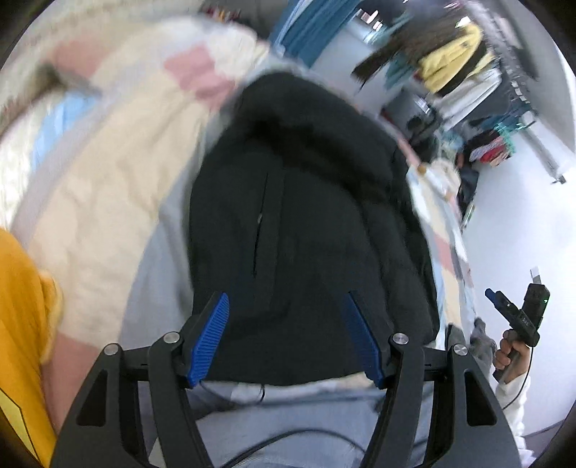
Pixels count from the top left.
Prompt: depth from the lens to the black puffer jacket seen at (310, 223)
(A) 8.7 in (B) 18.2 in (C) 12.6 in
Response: C

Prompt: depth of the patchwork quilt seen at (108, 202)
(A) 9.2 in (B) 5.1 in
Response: A

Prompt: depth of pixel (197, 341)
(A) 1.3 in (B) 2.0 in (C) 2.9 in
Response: C

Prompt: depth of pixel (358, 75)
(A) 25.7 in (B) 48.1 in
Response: B

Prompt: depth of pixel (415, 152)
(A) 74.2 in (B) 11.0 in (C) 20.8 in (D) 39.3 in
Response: A

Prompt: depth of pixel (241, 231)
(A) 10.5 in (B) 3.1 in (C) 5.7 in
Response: A

